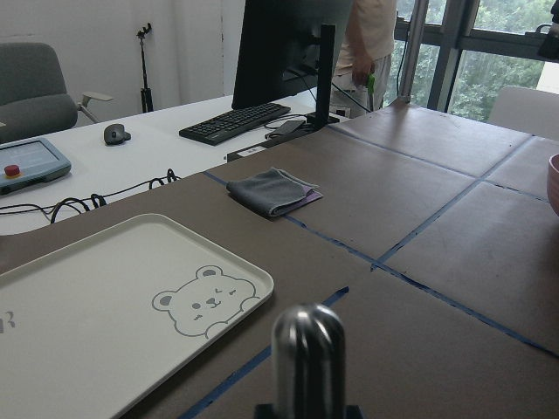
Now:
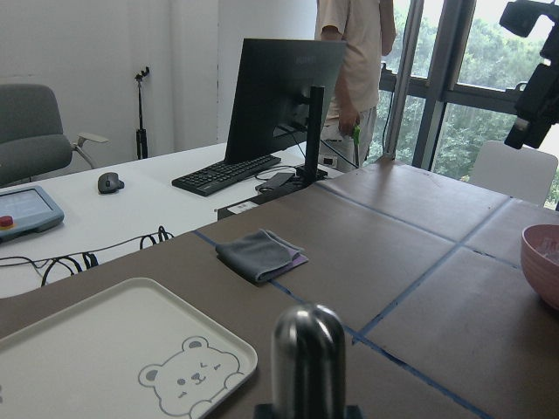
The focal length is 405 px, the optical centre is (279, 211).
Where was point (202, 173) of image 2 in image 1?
[209, 123]
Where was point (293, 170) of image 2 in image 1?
[304, 118]
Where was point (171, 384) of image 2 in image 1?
[186, 308]
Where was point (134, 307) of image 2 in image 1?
[146, 240]
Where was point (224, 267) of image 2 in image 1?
[235, 203]
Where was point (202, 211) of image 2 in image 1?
[211, 158]
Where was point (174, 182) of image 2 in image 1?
[181, 133]
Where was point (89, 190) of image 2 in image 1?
[95, 142]
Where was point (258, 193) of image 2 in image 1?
[267, 139]
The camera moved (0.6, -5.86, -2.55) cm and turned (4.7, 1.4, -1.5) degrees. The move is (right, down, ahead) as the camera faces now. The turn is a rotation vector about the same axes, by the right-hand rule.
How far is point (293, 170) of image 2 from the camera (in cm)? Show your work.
Match in image 1: (304, 118)
Lens distortion: small
Without the rotation = (304, 118) rotated by (-4.7, -1.4, 1.5) degrees = (296, 153)
Parallax in y = 153 - 170 = -17 px
Pixels from centre = 153 - 211 = -58 px
Depth = (focal length × move down - pixels from centre × move ahead) / parallax = (405 × (-5.86) - (-58) × (-2.55)) / (-17) = (-2373.3 - 147.9) / (-17) = -2521.2 / (-17) = 148.3 cm
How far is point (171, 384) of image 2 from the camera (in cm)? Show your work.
Match in image 1: (186, 308)
Lens distortion: small
Without the rotation = (186, 308) rotated by (-4.7, -1.4, 1.5) degrees = (170, 342)
Parallax in y = 342 - 384 = -42 px
Pixels from centre = 342 - 211 = 131 px
Depth = (focal length × move down - pixels from centre × move ahead) / parallax = (405 × (-5.86) - 131 × (-2.55)) / (-42) = (-2373.3 - (-334.05)) / (-42) = -2039.25 / (-42) = 48.6 cm
